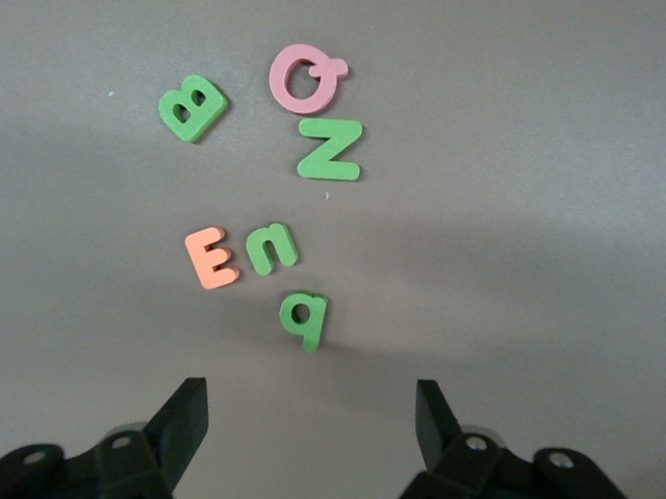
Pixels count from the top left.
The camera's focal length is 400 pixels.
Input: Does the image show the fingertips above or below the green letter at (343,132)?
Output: below
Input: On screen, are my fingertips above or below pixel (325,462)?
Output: above
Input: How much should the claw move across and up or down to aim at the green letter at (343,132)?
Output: right by 0.014 m, up by 0.119 m
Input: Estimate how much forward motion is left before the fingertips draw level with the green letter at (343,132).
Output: 0.049 m
